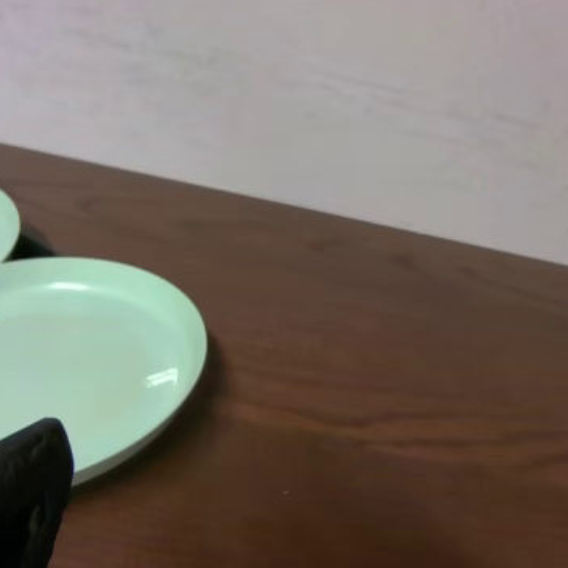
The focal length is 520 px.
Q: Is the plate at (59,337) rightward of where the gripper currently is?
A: no
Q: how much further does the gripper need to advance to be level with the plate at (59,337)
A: 19.9 cm
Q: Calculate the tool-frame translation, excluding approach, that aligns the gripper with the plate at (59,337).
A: 16.0 cm to the left, 9.2 cm down
